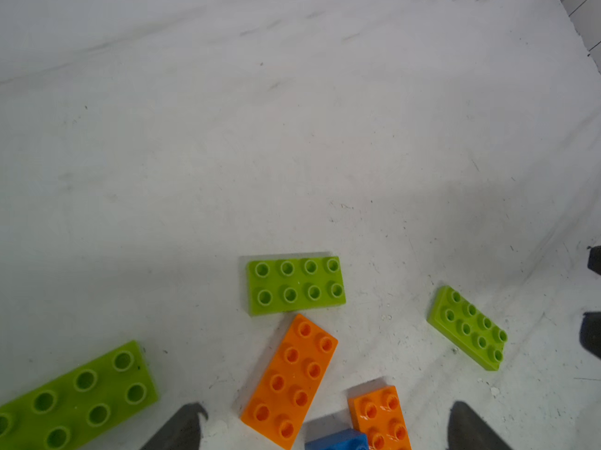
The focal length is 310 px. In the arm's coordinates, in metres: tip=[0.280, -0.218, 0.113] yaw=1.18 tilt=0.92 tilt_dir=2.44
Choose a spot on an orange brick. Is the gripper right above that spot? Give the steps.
Orange brick: at (282, 398)
Going straight down, the gripper lands at: (243, 397)
Error right in the picture ~ 0.020 m
Error up in the picture ~ -0.001 m
Picture right, in the arm's axes = (cos(yaw), sin(yaw)) = (cos(1.18), sin(1.18)) = (0.381, 0.925)
Picture up, in the arm's axes = (-sin(yaw), cos(yaw)) = (-0.925, 0.381)
Move = error right * picture right + error up * picture up = 0.020 * (0.381, 0.925) + (-0.001) * (-0.925, 0.381) = (0.009, 0.018) m
New position = tip + move = (0.280, -0.218) + (0.009, 0.018) = (0.289, -0.200) m
Length of the move = sqrt(0.009**2 + 0.018**2) = 0.02012 m
Lined up (within 0.02 m)? 0.02012 >= 0.02, so no
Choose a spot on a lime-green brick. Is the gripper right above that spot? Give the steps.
Lime-green brick: at (71, 409)
Going straight down, the gripper lands at: (243, 397)
Error right in the picture ~ -0.081 m
Error up in the picture ~ -0.003 m
Picture right, in the arm's axes = (cos(yaw), sin(yaw)) = (cos(1.18), sin(1.18)) = (0.381, 0.925)
Picture up, in the arm's axes = (-sin(yaw), cos(yaw)) = (-0.925, 0.381)
Move = error right * picture right + error up * picture up = -0.081 * (0.381, 0.925) + (-0.003) * (-0.925, 0.381) = (-0.028, -0.076) m
New position = tip + move = (0.280, -0.218) + (-0.028, -0.076) = (0.252, -0.294) m
Length of the move = sqrt((-0.028)**2 + (-0.076)**2) = 0.081 m
Lined up (within 0.02 m)? 0.081 >= 0.02, so no
